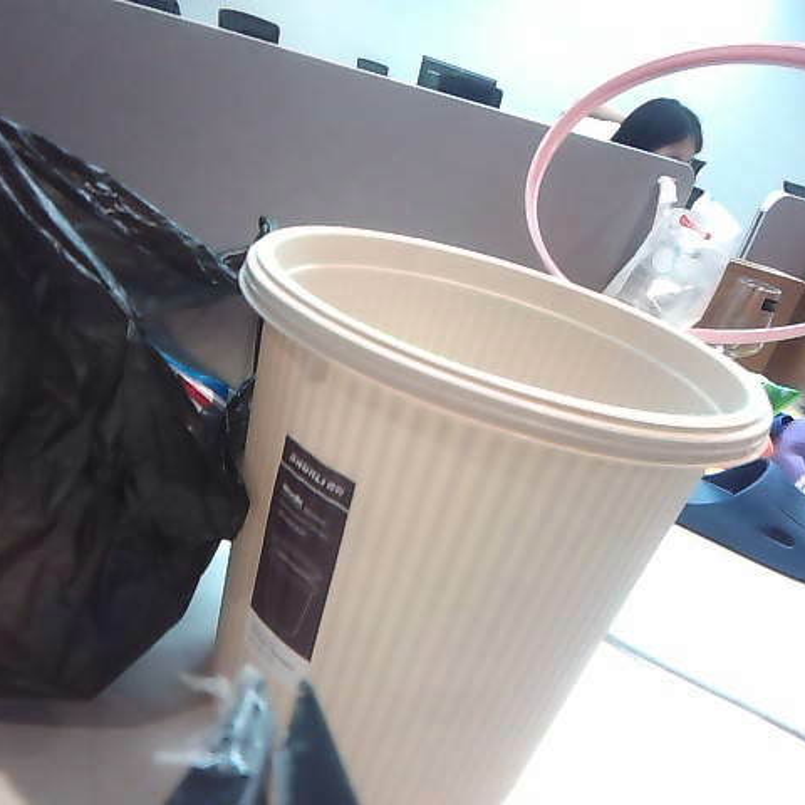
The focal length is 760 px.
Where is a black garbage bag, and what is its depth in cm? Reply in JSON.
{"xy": [24, 498], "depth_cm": 31.5}
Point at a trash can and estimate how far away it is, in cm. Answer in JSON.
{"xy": [482, 436], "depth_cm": 27.2}
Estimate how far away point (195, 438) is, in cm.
31.0
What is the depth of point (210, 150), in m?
0.74
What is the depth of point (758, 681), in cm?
59.5
